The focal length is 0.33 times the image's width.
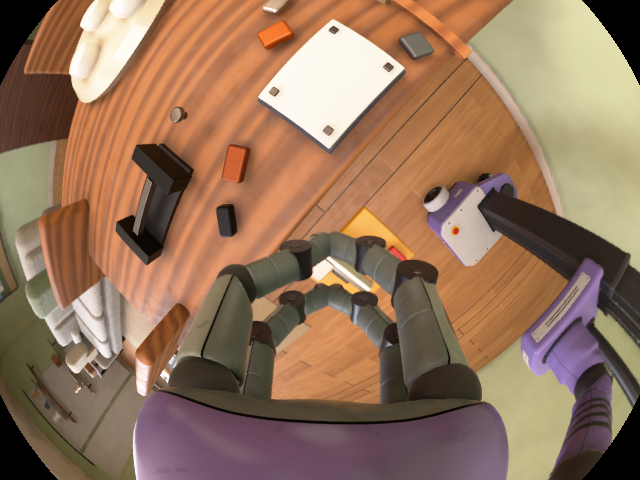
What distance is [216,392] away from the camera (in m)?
0.032

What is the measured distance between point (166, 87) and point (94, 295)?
1.904 metres

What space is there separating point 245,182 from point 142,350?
41.1cm

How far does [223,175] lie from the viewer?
0.306 meters

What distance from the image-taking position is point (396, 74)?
0.219 meters

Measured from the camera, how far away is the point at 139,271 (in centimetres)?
43.5

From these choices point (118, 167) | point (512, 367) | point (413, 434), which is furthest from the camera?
point (512, 367)

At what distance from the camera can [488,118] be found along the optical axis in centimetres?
82.0

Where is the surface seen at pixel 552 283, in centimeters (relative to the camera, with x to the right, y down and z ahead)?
(227.9, 42.6, 116.9)

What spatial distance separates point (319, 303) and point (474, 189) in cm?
97.9

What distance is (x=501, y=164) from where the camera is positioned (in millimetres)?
909

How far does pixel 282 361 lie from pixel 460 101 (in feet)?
7.464

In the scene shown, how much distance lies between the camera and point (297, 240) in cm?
11.0

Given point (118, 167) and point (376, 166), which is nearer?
point (118, 167)

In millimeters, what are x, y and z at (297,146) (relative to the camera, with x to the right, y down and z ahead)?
(-34, -142, 303)

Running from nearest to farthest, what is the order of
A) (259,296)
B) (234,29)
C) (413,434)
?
(413,434)
(259,296)
(234,29)

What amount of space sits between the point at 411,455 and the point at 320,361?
186.9 centimetres

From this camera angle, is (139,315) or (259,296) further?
(139,315)

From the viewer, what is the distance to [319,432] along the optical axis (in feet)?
0.074

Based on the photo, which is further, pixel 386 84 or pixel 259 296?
pixel 386 84

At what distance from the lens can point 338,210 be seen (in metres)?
1.116

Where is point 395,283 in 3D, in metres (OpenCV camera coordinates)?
(0.030, 0.017, 0.081)

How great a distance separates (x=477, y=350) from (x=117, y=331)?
400.8 cm
